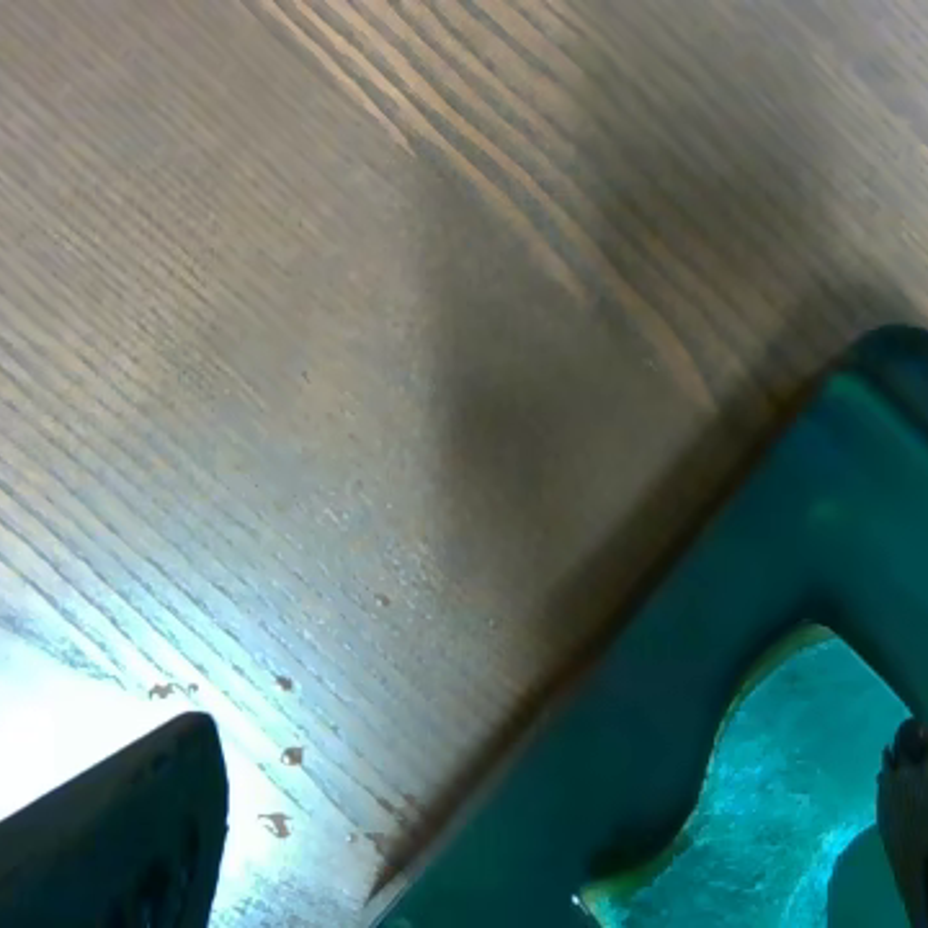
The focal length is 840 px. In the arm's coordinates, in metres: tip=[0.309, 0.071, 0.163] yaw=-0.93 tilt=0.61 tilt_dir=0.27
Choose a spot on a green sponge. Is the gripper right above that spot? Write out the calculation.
Green sponge: at (741, 872)
Going straight down, the gripper lands at: (418, 630)
Offset right in the picture ≈ 0.095 m
Offset up in the picture ≈ -0.071 m
Picture right, in the arm's axes = (cos(yaw), sin(yaw)) = (cos(-0.93), sin(-0.93)) = (0.598, -0.802)
Picture up, in the arm's axes = (-sin(yaw), cos(yaw)) = (0.802, 0.598)
Move = offset right * picture right + offset up * picture up = 0.095 * (0.598, -0.802) + (-0.071) * (0.802, 0.598) = (0.000, -0.119) m
Target = tip + move = (0.309, 0.071) + (0.000, -0.119) = (0.309, -0.048) m
Length of the move = sqrt(0.000^2 + (-0.119)^2) = 0.119 m
Lined up (within 0.02 m)? 0.119 >= 0.02, so no
